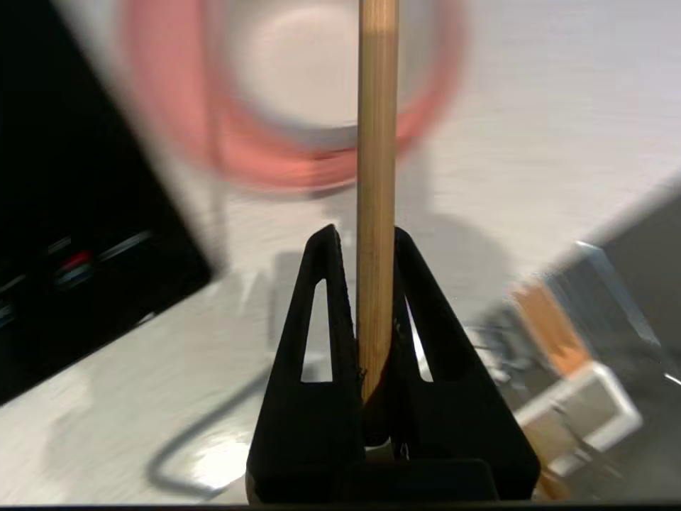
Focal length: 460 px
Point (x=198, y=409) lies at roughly 253 mm from the camera.
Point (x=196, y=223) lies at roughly 273 mm from the camera.
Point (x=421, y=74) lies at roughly 293 mm from the camera.
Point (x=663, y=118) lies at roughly 313 mm from the camera.
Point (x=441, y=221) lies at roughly 286 mm from the camera.
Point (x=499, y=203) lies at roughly 291 mm from the camera.
